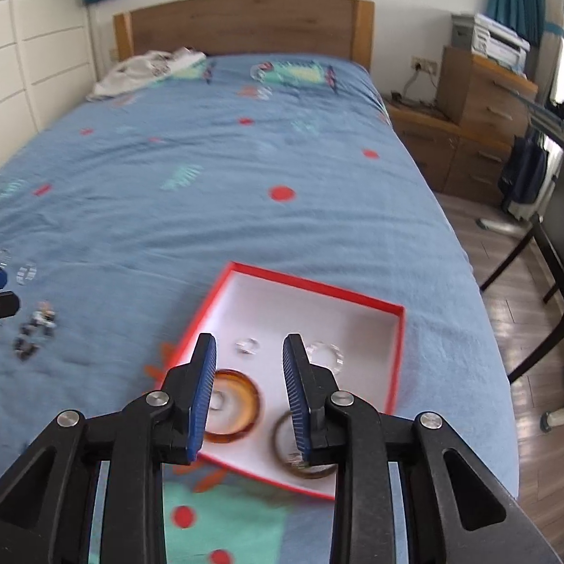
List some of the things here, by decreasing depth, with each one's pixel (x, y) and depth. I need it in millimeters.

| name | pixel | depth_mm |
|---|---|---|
| wooden drawer cabinet | [433, 150] | 1264 |
| wooden drawer cabinet | [475, 170] | 1245 |
| white cloth | [136, 72] | 1195 |
| white red-rimmed box | [249, 311] | 338 |
| small silver ring | [248, 346] | 310 |

